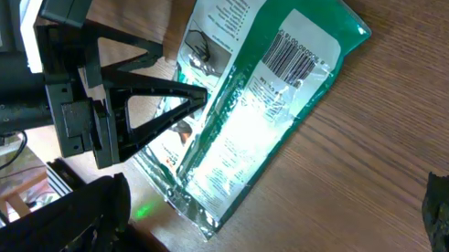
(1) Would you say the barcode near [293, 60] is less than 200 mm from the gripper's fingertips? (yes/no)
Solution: yes
